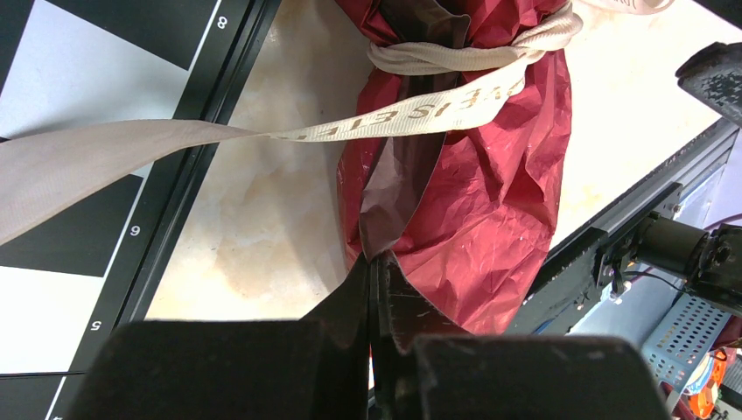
Prompt: Is the cream woven ribbon at pixel column 60, row 164 less than 20 centimeters from where the fingers end?
A: Yes
B: No
Response: A: Yes

